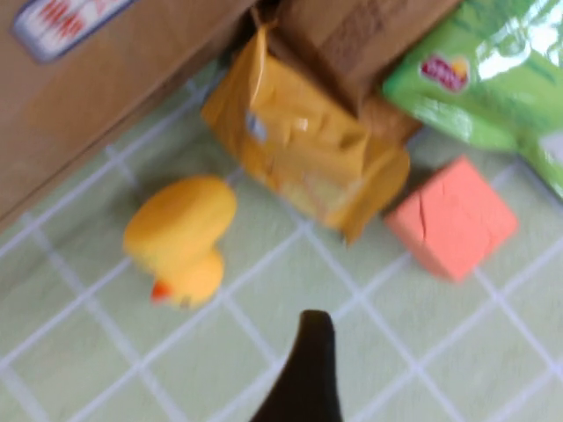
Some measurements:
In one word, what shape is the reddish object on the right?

Cube

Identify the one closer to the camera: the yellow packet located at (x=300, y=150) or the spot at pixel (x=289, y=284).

The yellow packet located at (x=300, y=150).

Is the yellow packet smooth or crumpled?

The yellow packet is crumpled.

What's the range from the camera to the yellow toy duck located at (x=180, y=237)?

About 0.204 metres.

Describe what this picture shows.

A blurry view from above of a yellow toy duck, a crumpled yellow packet, a reddish block, a green bag and brown cardboard on a pale green tiled surface, with a dark gripper tip at the bottom edge.

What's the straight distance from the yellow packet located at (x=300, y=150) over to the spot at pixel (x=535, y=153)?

About 0.096 metres.

